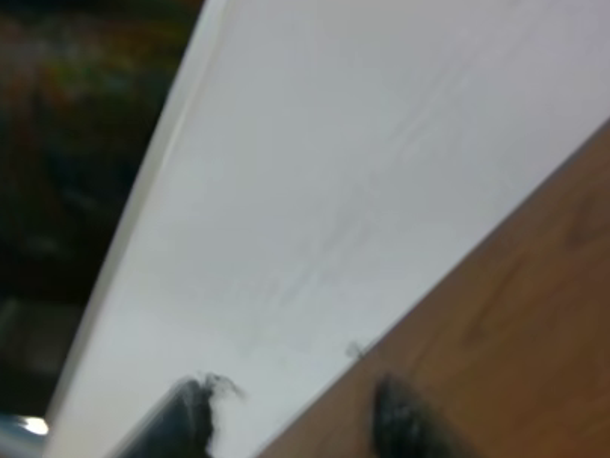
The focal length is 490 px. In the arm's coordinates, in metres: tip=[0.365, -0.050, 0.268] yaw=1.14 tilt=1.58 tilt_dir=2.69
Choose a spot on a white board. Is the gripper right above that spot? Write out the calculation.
White board: at (390, 97)
Going straight down, the gripper lands: right of the image
Offset right in the image ≈ 0.056 m, after correcting for the viewing angle (in raw pixels, the point is left of the landing spot)
Offset up in the image ≈ 0.411 m
Image right, in the arm's axes = (cos(yaw), sin(yaw)) = (cos(1.14), sin(1.14)) = (0.418, 0.909)
Image up, in the arm's axes = (-sin(yaw), cos(yaw)) = (-0.909, 0.418)
Move = offset right × image right + offset up × image up = 0.056 × (0.418, 0.909) + 0.411 × (-0.909, 0.418) = (-0.350, 0.223) m
Target = tip + move = (0.365, -0.050) + (-0.350, 0.223) = (0.015, 0.173) m
Length of the move = √((-0.350)² + 0.223²) = 0.415 m
Lined up (within 0.02 m)? 0.415 ≥ 0.02, so no
